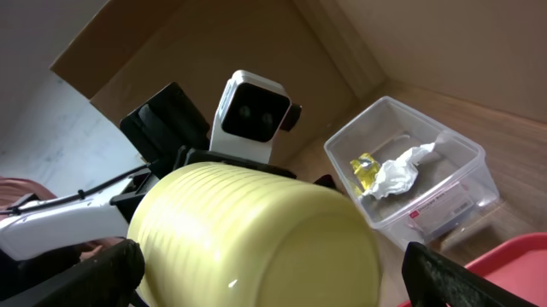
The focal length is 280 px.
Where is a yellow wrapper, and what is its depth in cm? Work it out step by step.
Pixel: (365, 165)
Edges: (356, 177), (377, 162)
Span in pixels = sqrt((377 - 356)^2 + (177 - 162)^2) = 26 px
True span ≈ 5.2 cm
Distance from the camera = focal length * true span / span in pixels = 280 * 5.2 / 26 = 56.0 cm
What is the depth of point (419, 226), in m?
0.397
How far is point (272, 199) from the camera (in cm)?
8.0
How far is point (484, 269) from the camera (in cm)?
34.6
